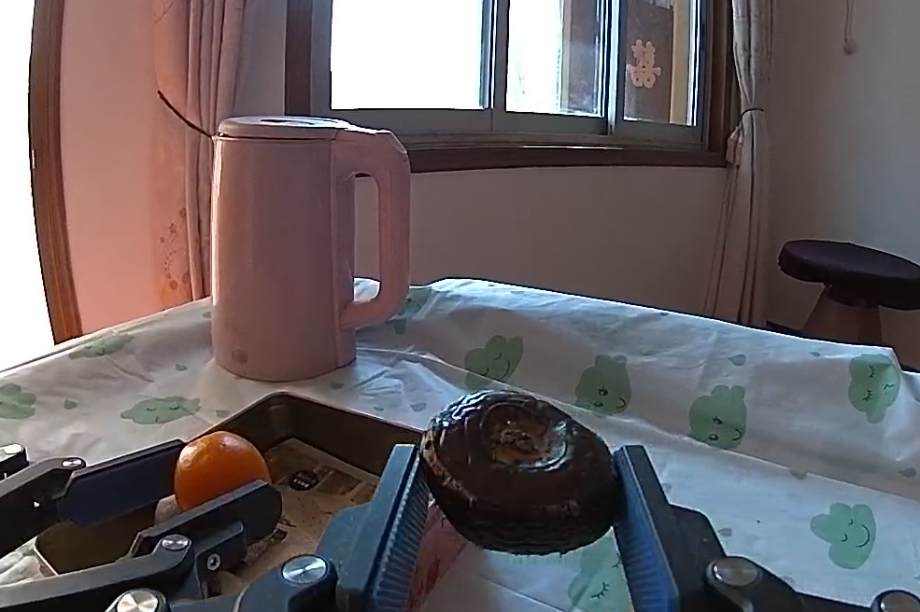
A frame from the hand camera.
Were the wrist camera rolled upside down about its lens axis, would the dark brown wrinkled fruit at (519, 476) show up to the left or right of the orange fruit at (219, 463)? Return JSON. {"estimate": "left"}
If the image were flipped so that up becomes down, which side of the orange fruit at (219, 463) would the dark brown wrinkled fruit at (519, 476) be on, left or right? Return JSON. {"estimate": "right"}
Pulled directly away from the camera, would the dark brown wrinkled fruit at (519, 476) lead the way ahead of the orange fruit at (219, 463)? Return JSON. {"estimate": "no"}
